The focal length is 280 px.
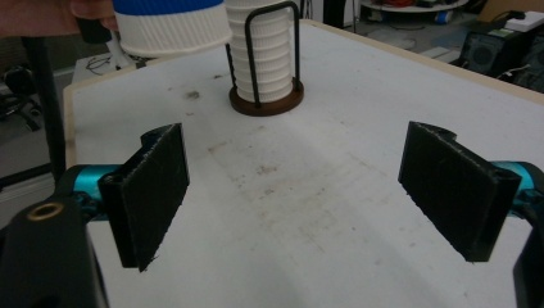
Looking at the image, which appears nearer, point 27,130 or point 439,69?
point 439,69

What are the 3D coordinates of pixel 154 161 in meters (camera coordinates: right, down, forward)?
(-0.035, 0.002, 0.084)

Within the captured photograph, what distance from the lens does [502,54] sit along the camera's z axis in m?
1.26

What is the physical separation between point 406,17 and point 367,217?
10.375 feet

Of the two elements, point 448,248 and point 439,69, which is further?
point 439,69

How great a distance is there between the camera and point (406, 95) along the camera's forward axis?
1.242 ft

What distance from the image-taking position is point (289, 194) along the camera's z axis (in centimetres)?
26.2

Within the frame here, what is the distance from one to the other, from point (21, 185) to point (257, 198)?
158.4 cm

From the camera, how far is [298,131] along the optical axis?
13.26 inches

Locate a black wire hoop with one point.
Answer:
(273, 48)

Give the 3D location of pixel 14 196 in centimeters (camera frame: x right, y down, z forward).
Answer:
(-117.0, 19.4, 126.0)

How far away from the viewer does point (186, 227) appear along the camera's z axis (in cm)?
24.3

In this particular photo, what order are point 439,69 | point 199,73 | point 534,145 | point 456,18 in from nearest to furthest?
point 534,145, point 439,69, point 199,73, point 456,18

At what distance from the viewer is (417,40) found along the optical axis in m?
2.28

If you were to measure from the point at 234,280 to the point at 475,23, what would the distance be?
314.4 cm

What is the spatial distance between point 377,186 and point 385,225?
0.04 meters

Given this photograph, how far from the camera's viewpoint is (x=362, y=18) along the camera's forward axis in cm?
282.7

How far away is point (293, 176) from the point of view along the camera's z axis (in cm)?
28.0
